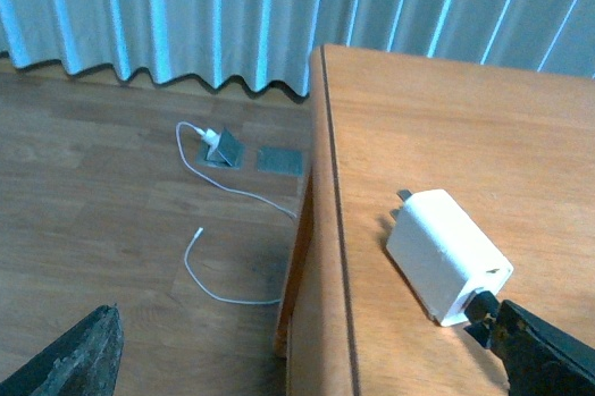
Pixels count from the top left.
Query: How close are the fingertips to the charger at pixel (447, 260), distance-wise?
Result: 4.0 inches
